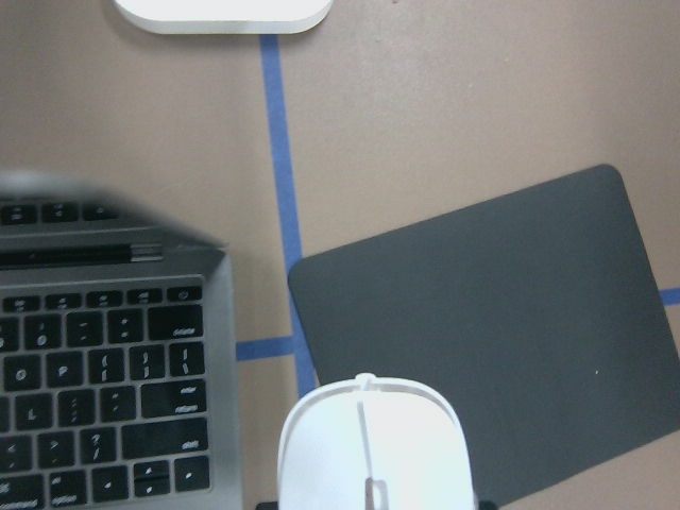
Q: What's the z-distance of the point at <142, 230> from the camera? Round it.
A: 25 cm.
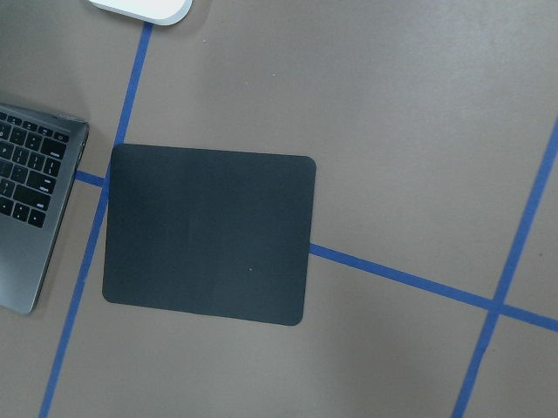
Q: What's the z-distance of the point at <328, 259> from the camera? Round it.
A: 38 cm.
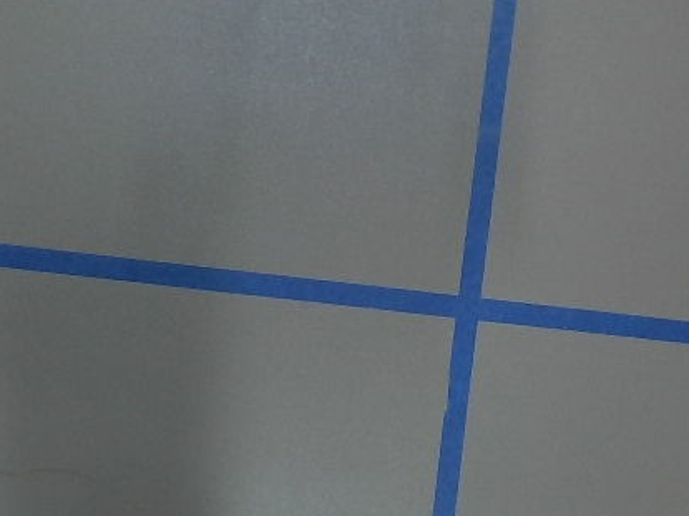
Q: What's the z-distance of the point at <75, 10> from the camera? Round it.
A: 34 cm.
